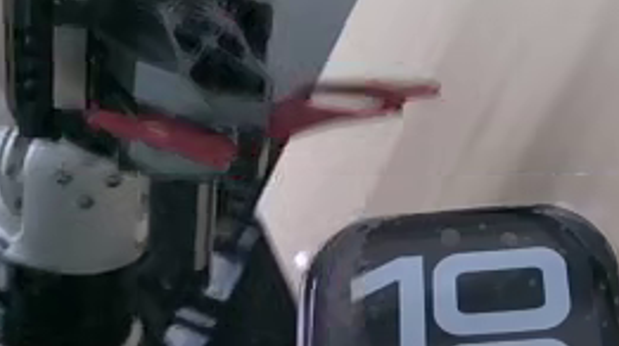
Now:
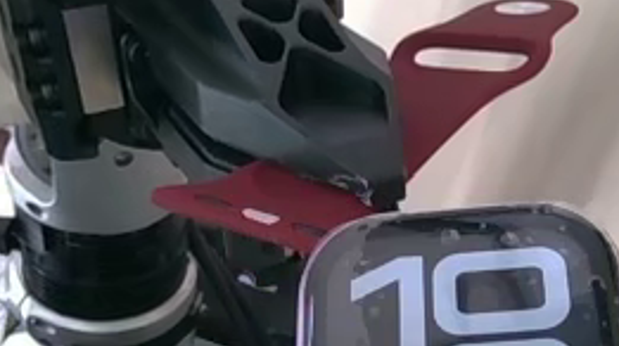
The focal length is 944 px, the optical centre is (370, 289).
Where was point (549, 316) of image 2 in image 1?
moved
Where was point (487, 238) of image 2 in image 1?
on the gripper
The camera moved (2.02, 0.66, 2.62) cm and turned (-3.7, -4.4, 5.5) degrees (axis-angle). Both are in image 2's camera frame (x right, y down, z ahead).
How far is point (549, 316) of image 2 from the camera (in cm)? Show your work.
Match in image 1: it moved, so can't triangulate
Depth by eye ≈ 9.7 cm
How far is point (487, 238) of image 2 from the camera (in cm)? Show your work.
Match in image 1: it moves with the camera, so can't triangulate
Depth by eye ≈ 10.2 cm
